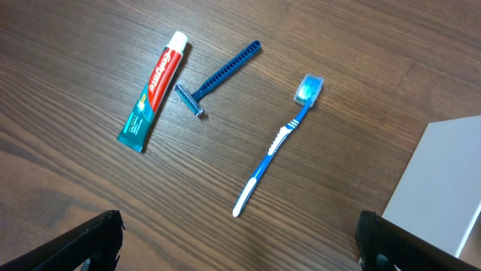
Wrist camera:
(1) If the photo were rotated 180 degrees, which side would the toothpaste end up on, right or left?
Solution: right
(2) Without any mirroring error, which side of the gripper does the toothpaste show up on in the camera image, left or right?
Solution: left
